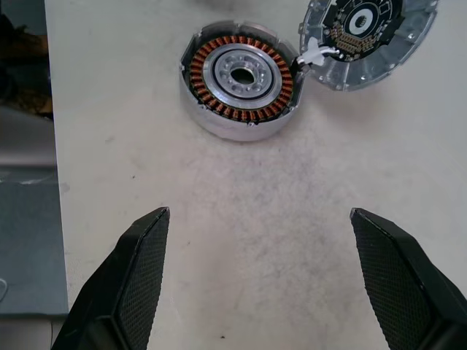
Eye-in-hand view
<question>Give me the width of the motor housing @ 242,78, please. (Unit: inches) A rough figure will do. Don't use digits.</question>
<answer>Three inches.</answer>
<question>Camera distance of the lid @ 369,35 (inches)? A rough figure will do. Don't use digits.</question>
<answer>Seven inches.</answer>
